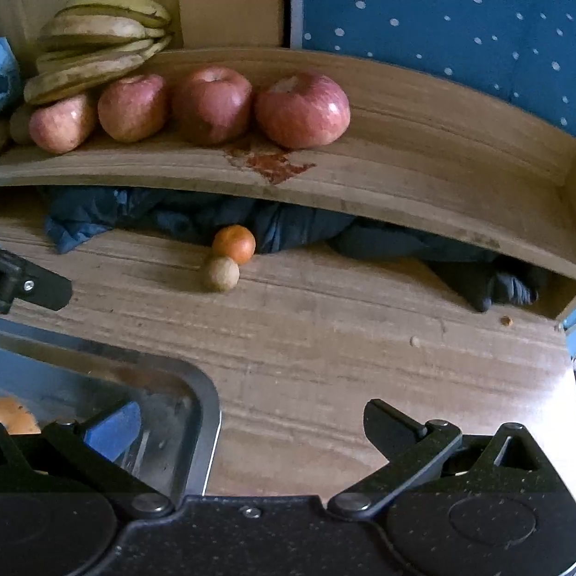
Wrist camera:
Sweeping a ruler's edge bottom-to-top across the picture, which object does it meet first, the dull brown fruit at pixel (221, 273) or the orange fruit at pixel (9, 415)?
the orange fruit

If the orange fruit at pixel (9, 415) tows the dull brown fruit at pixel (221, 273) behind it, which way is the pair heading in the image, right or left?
left

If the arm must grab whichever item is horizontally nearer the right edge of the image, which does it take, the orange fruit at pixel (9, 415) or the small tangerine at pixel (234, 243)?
the small tangerine

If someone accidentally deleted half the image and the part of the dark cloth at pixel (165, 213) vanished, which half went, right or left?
left

